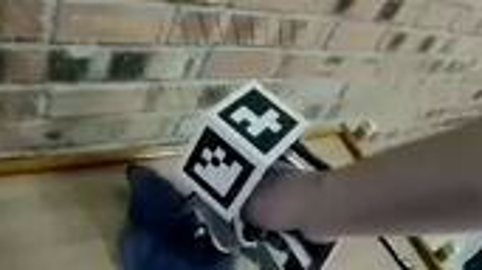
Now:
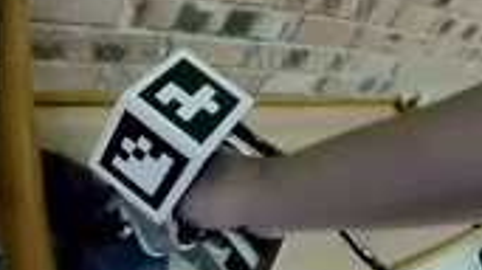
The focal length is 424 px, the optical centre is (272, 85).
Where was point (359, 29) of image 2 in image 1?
[286, 56]
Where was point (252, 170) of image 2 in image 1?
moved
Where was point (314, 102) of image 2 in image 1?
hidden
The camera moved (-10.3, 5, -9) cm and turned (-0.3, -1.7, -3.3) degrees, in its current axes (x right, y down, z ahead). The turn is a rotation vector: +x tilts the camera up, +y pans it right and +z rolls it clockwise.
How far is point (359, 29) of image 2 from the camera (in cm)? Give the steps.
Match in image 1: (286, 56)
Lens distortion: small
Without the rotation = (286, 56) rotated by (0.3, 1.7, 3.3) degrees = (300, 55)
Parallax in x = 300 − 359 = -59 px
Pixels from centre = 300 − 272 = 28 px
Depth = (focal length × move right − pixels from centre × move ahead) ÷ parallax = (424 × (-10.3) − 28 × (-9)) ÷ (-59) = (-4367.2 − (-252)) ÷ (-59) = -4115.2 ÷ (-59) = 69.7 cm
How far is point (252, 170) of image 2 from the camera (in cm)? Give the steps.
Match in image 1: it moved, so can't triangulate
Estimated depth ≈ 28.1 cm
